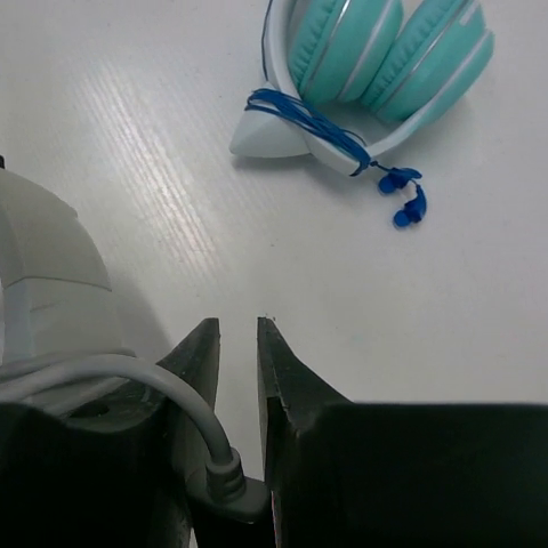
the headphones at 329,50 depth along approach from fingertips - 17.7 cm
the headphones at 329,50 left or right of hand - right
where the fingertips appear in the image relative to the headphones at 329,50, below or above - below
